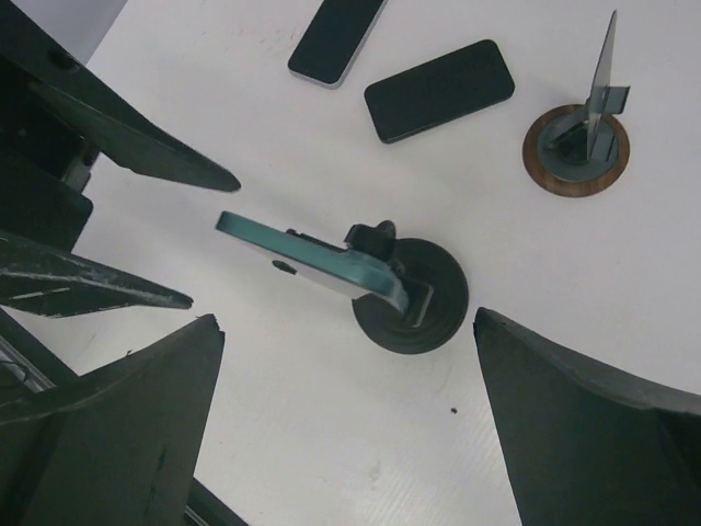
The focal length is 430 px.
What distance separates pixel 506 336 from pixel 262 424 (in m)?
0.369

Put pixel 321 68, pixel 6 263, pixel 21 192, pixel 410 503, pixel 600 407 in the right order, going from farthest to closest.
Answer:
pixel 321 68
pixel 410 503
pixel 21 192
pixel 6 263
pixel 600 407

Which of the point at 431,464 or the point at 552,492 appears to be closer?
the point at 552,492

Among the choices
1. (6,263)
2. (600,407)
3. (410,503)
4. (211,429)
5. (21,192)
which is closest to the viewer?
(600,407)

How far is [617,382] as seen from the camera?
0.082 meters

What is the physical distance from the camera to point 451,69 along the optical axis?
1.461 feet

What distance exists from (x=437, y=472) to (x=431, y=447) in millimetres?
22

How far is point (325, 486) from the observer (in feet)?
1.336

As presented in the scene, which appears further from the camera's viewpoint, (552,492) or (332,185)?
(332,185)

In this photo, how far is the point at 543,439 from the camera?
97mm

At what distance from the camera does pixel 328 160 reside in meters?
0.468

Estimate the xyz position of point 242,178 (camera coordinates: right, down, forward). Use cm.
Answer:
(-12.5, -10.4, 48.9)

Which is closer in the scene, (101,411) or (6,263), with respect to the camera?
(101,411)

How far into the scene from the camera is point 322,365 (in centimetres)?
42.9

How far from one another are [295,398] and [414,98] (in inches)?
13.16

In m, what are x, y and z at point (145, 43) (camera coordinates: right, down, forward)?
(-0.274, -0.299, 0.561)

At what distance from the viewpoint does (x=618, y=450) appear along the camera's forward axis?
69mm

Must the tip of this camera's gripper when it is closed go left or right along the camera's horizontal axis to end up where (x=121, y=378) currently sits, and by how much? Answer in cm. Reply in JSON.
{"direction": "left", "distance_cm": 4.7}

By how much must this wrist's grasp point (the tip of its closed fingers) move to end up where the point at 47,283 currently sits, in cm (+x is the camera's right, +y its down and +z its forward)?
(-12.4, -1.2, 2.5)

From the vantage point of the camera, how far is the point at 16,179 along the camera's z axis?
7.04 inches

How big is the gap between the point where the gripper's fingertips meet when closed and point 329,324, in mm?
289

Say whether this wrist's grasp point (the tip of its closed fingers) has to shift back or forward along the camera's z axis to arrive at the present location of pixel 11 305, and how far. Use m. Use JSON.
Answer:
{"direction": "forward", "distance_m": 0.033}

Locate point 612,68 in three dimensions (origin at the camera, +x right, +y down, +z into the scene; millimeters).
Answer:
(256, -196, 414)

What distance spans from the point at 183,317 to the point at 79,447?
429 millimetres

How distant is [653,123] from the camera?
397mm

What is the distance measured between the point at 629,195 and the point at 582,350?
15.0 centimetres

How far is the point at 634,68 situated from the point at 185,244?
50.1 cm
